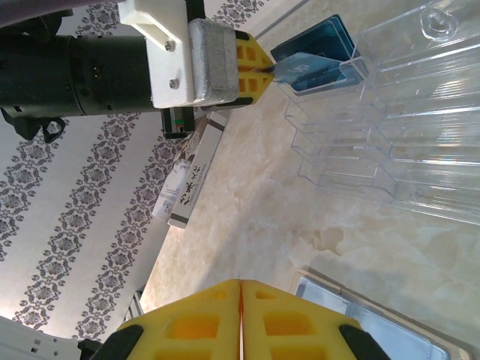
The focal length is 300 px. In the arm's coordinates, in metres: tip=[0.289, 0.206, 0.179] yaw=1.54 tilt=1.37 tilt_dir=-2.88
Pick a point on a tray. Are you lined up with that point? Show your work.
Tray: pixel (390, 150)
Spot straight below the gripper: right of the image
Error right in the image ≈ 0.012 m, ignoring height (the point only appears left of the landing spot because of the viewpoint)
Error up in the image ≈ 0.171 m
Image right, in the arm's axes = (cos(yaw), sin(yaw)) = (cos(1.54), sin(1.54)) = (0.031, 1.000)
Image up, in the arm's axes = (-sin(yaw), cos(yaw)) = (-1.000, 0.031)
Move = error right × image right + error up × image up = 0.012 × (0.031, 1.000) + 0.171 × (-1.000, 0.031) = (-0.171, 0.017) m
Target = tip + move = (0.289, 0.206) + (-0.171, 0.017) = (0.118, 0.223) m
Length of the move = √((-0.171)² + 0.017²) = 0.172 m
Lined up (within 0.02 m)? 0.172 ≥ 0.02, so no
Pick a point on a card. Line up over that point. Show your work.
Card: pixel (304, 67)
Spot straight below the gripper: right of the image
Error right in the image ≈ 0.016 m, ignoring height (the point only appears left of the landing spot because of the viewpoint)
Error up in the image ≈ 0.200 m
Image right, in the arm's axes = (cos(yaw), sin(yaw)) = (cos(1.54), sin(1.54)) = (0.031, 1.000)
Image up, in the arm's axes = (-sin(yaw), cos(yaw)) = (-1.000, 0.031)
Move = error right × image right + error up × image up = 0.016 × (0.031, 1.000) + 0.200 × (-1.000, 0.031) = (-0.200, 0.022) m
Target = tip + move = (0.289, 0.206) + (-0.200, 0.022) = (0.089, 0.228) m
Length of the move = √((-0.200)² + 0.022²) = 0.201 m
Lined up already (within 0.02 m)? 0.201 ≥ 0.02, so no
